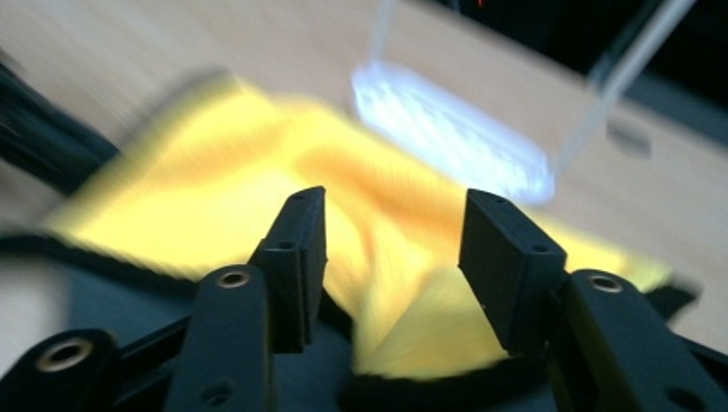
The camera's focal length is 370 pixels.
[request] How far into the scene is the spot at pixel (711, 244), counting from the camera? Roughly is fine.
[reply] I'd estimate 0.29 m.
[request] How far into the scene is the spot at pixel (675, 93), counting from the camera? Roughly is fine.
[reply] I'd estimate 1.32 m.
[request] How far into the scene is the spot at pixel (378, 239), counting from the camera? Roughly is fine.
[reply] I'd estimate 0.21 m.
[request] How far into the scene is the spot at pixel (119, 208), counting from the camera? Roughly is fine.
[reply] I'd estimate 0.19 m.
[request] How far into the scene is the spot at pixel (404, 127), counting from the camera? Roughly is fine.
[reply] I'd estimate 0.28 m.
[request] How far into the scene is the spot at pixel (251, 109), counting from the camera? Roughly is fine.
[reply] I'd estimate 0.24 m.
